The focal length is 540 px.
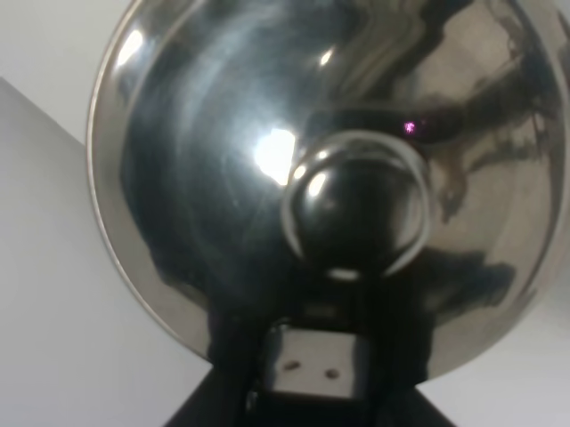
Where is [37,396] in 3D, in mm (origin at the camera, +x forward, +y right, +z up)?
(354, -160, -121)

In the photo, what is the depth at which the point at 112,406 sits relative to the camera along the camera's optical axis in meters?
0.35

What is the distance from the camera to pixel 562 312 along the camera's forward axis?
221mm

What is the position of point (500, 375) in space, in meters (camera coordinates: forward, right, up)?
(0.269, 0.106, -0.081)

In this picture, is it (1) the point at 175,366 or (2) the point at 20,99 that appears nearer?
(1) the point at 175,366

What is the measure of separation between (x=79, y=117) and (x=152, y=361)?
0.18m

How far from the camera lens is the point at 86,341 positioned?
36.9cm

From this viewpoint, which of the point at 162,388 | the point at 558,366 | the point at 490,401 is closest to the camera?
the point at 558,366

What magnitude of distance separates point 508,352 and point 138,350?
0.774 feet

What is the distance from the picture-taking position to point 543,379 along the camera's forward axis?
25.1 centimetres

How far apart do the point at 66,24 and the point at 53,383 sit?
0.23 m

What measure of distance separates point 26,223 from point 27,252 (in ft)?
0.07

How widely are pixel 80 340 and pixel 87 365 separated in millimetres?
18

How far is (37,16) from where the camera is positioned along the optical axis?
0.35 meters

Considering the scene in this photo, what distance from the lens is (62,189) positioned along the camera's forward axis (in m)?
0.41

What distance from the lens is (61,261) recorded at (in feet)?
1.28

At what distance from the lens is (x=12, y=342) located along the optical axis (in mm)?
366

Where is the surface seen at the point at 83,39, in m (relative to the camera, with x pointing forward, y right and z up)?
(0.329, -0.121, 0.103)

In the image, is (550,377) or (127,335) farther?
(127,335)

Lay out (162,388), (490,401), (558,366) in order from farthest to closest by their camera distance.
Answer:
(162,388) > (490,401) > (558,366)

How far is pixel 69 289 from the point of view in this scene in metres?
0.38

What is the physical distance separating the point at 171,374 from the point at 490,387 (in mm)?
202
